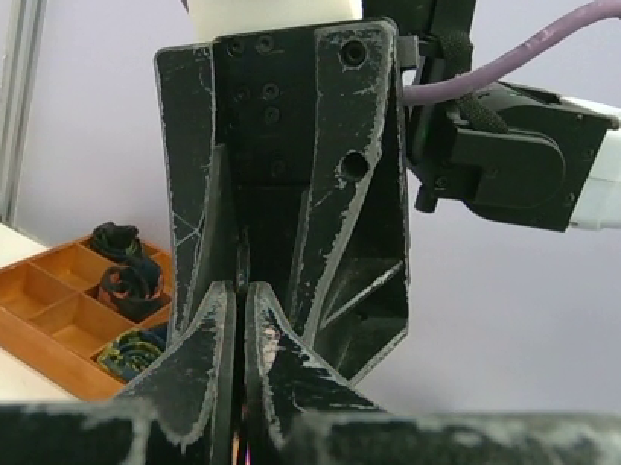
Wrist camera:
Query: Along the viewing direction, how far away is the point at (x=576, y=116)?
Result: Its depth is about 0.271 metres.
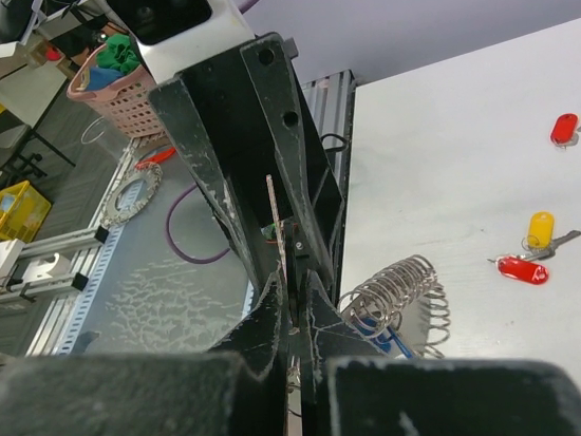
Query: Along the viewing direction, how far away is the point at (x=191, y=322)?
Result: Its depth is about 0.600 metres.
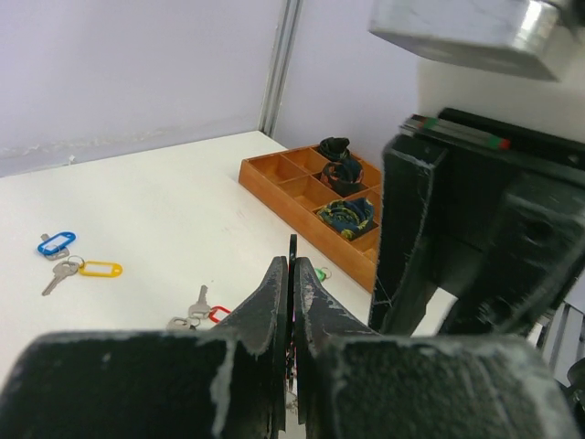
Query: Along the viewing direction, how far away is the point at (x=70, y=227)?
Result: Its depth is about 0.480 metres.
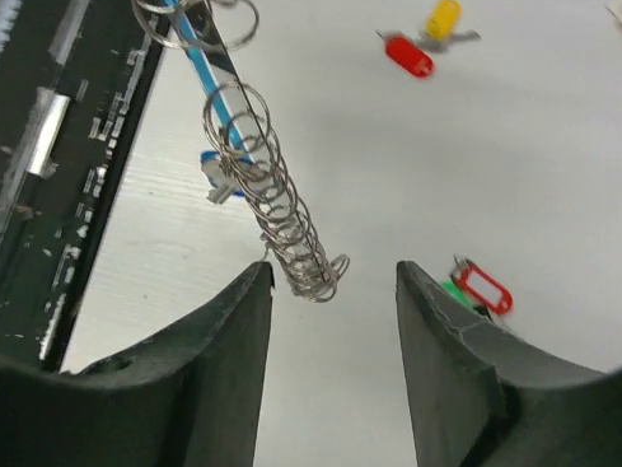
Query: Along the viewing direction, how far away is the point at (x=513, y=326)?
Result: Its depth is about 0.383 metres.
